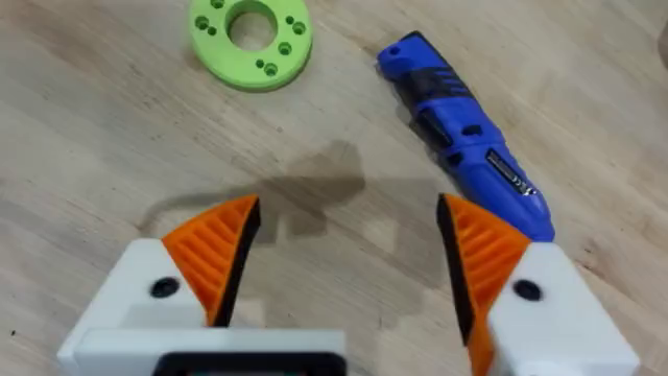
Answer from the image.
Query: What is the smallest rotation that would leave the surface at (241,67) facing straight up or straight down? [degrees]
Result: 1
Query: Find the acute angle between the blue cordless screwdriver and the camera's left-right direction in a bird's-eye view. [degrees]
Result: 54
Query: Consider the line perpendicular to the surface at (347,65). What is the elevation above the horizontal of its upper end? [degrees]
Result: 90
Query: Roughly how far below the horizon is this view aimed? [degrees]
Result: 80
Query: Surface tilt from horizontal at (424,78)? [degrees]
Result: 12
